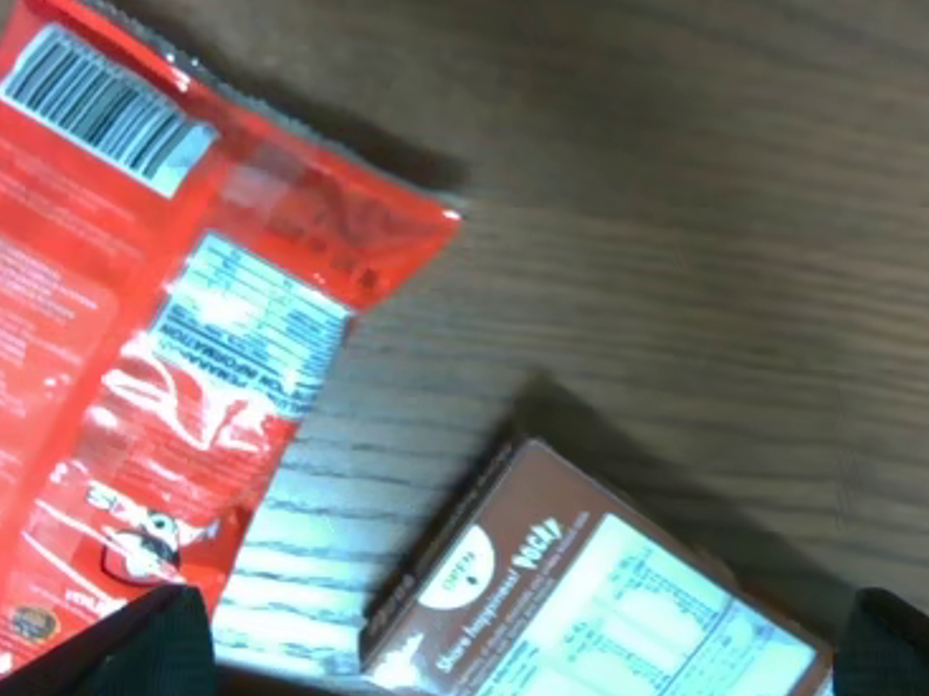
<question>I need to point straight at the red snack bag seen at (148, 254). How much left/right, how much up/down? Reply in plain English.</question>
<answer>Needs 0.081m left and 0.010m up to point at the red snack bag seen at (148, 254).</answer>
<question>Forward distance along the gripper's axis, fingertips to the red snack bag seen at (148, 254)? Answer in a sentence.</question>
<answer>That'd be 0.100m.</answer>
